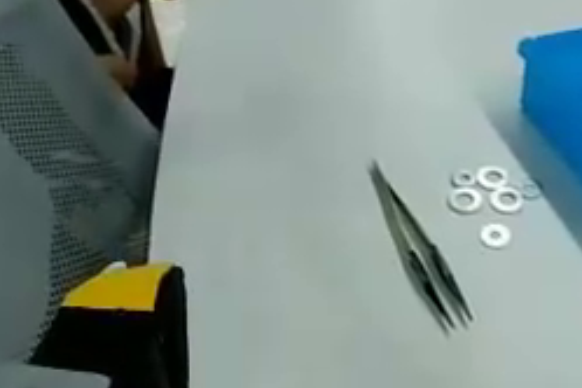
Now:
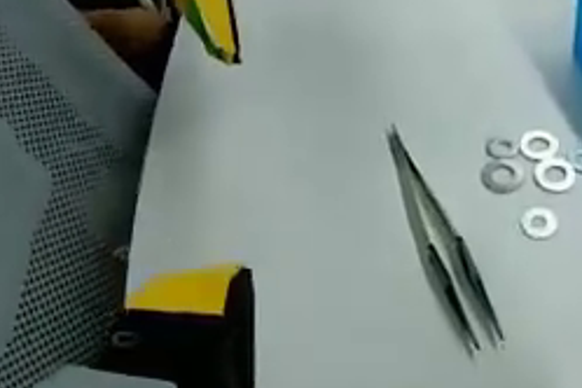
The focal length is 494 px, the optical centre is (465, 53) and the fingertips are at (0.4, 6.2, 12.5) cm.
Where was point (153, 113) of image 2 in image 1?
[158, 152]
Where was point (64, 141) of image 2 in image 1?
[79, 167]
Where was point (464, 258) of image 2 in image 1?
[438, 262]
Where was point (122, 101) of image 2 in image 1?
[132, 138]
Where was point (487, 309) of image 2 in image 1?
[459, 299]
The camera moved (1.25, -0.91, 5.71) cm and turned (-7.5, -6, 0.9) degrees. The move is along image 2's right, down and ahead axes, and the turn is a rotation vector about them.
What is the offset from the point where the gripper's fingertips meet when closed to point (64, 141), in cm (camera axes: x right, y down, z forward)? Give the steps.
Match in image 1: (79, 167)
Lens distortion: too large to triangulate
Estimated depth ≈ 20.0 cm
Right of the camera ≈ -21.8 cm
Down from the camera ≈ 4.8 cm
From the fingertips = (right, down, depth) - fingertips = (-21.8, 4.8, 20.0) - (0.4, 6.2, 12.5) = (-22.2, -1.4, 7.5) cm
If I closed now, would that point be between the fingertips? no
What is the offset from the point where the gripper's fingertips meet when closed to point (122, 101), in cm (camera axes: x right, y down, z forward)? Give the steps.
Match in image 1: (132, 138)
Lens distortion: noticeable, but triangulation still works here
Corrected for the turn = (132, 138) rotated by (7.5, 6, -0.9) degrees = (207, 74)
Shift in x = 207 - 122 = 85 px
Pixels from centre = 207 - 465 = -258 px
Depth = (focal length * move right - pixels from centre * move ahead) / shift = (494 * 1.25 - (-258) * 5.71) / 85 = (617.5 - (-1473.18)) / 85 = 2090.68 / 85 = 24.6 cm
Right of the camera ≈ -20.7 cm
Down from the camera ≈ 2.9 cm
From the fingertips = (right, down, depth) - fingertips = (-20.7, 2.9, 24.6) - (0.4, 6.2, 12.5) = (-21.1, -3.3, 12.1) cm
If I closed now, would that point be between the fingertips? no
